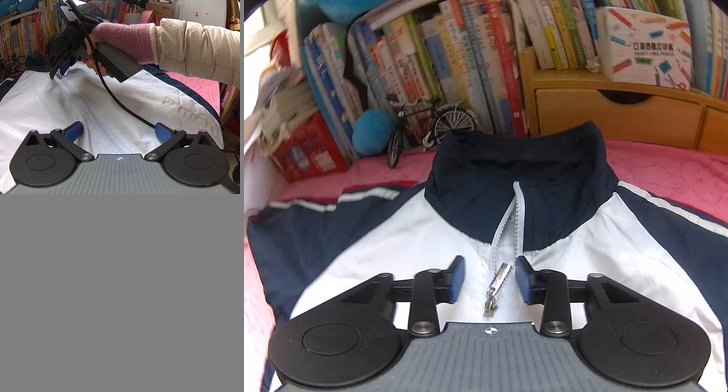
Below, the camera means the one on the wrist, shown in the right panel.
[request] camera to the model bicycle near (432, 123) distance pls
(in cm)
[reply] 32.2 cm.
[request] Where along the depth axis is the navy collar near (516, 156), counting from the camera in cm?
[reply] 24.6 cm.
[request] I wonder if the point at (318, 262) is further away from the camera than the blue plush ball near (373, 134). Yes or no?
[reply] No.
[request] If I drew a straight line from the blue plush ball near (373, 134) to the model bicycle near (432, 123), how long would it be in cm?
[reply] 9.6 cm.
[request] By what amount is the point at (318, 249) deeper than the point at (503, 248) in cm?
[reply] 3.3 cm.
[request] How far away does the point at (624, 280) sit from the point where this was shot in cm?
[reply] 12.8 cm.
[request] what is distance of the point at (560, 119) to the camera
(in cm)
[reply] 25.5 cm.
